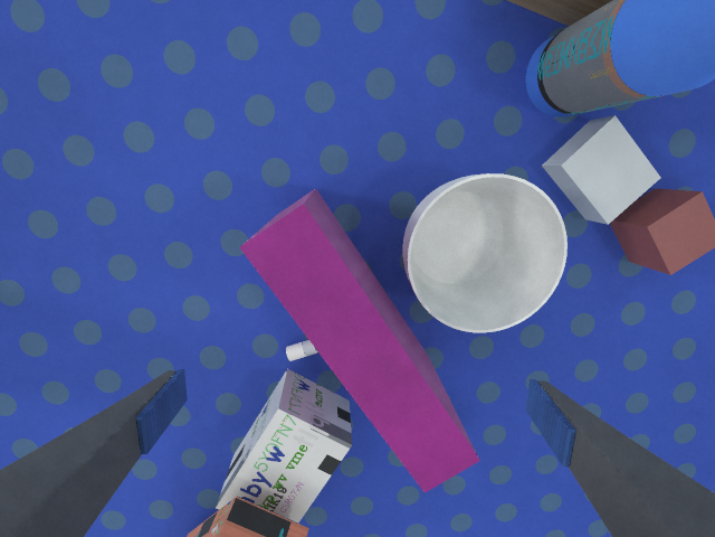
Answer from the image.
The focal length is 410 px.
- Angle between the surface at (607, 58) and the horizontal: 90 deg
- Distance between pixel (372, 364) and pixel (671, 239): 207mm
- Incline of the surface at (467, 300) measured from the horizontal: 75 deg
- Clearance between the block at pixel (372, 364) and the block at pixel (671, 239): 155mm
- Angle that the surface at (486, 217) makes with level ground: 0 deg
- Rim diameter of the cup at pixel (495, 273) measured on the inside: 84mm
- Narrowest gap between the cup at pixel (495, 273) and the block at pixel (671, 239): 64mm
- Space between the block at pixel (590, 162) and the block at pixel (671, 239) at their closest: 11mm
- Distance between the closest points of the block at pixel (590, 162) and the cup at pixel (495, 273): 33mm
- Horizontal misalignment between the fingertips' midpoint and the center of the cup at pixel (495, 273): 78mm
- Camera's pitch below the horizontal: 75 deg
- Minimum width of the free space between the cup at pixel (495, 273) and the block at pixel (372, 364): 17mm
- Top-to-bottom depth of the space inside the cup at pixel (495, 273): 56mm
